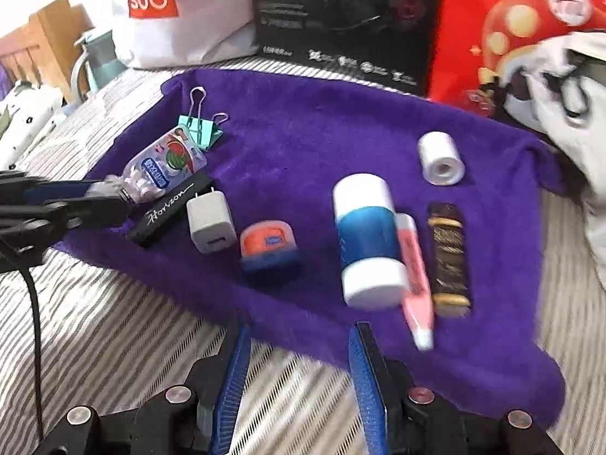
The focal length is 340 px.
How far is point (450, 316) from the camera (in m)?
0.18
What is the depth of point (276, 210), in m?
0.23
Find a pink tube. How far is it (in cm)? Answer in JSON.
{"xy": [416, 284], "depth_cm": 18.3}
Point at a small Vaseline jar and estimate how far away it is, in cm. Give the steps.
Position in the image: (269, 246)
Edge pixels: (240, 250), (295, 241)
Size in pixels = sqrt((295 - 240)^2 + (250 - 241)^2) = 56 px
Physical size: about 3.3 cm
Depth = focal length * physical size / size in pixels = 340 * 3.3 / 56 = 20.0 cm
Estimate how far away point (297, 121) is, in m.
0.29
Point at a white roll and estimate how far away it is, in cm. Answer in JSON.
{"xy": [441, 158], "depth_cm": 21.7}
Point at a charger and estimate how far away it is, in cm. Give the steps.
Position in the image: (210, 218)
Edge pixels: (201, 195), (218, 251)
Size in pixels = sqrt((218 - 201)^2 + (251 - 195)^2) = 59 px
Physical size: about 3.8 cm
Depth = focal length * physical size / size in pixels = 340 * 3.8 / 59 = 21.9 cm
